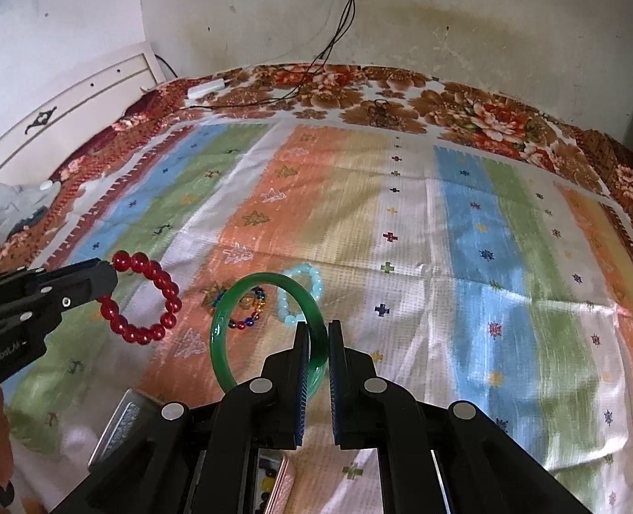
(1) The spot at pixel (557, 178) vs the spot at pixel (368, 334): is the first one farther from the camera?
Solution: yes
(2) Pick the farther one: the spot at pixel (276, 97) or the spot at pixel (387, 228).
Solution: spot at pixel (276, 97)
(3) Which of the spot at pixel (519, 419) and the spot at pixel (457, 89) is at the greater distance from the camera?
Solution: spot at pixel (457, 89)
